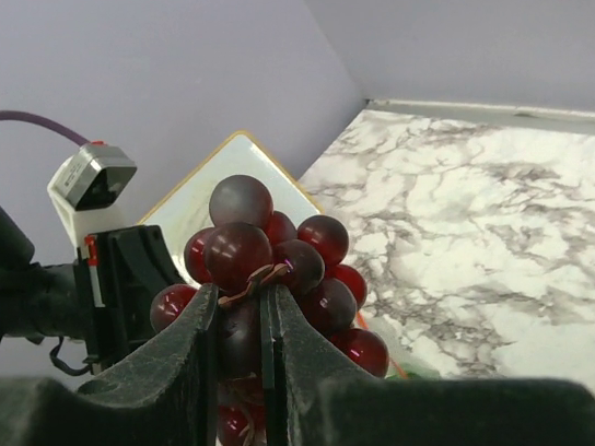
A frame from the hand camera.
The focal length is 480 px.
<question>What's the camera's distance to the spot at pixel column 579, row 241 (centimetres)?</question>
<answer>52.0 cm</answer>
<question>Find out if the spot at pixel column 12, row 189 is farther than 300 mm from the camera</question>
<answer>Yep</answer>
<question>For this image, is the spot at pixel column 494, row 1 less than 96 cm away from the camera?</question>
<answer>Yep</answer>
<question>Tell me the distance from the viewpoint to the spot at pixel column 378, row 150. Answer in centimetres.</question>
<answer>83.0 cm</answer>
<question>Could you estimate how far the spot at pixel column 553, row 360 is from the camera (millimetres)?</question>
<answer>454 mm</answer>
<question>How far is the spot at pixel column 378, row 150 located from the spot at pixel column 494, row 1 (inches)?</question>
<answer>11.5 in</answer>
